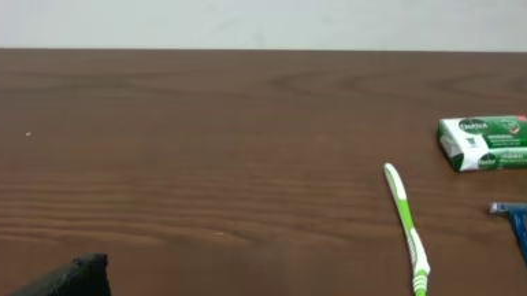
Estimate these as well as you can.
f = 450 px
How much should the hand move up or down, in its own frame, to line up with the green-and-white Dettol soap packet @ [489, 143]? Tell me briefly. Move the gripper 117 mm down.
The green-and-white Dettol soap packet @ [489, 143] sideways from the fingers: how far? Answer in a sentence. Centering the tool tip on the green-and-white Dettol soap packet @ [489, 143] calls for a sideways translation of 151 mm right.
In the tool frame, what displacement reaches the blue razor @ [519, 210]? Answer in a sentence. Move the gripper 157 mm right, 141 mm down and 202 mm forward.
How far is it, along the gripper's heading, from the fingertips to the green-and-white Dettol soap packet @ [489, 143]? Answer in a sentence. In the gripper's forward direction, the gap from the tips to the green-and-white Dettol soap packet @ [489, 143] measures 263 mm.
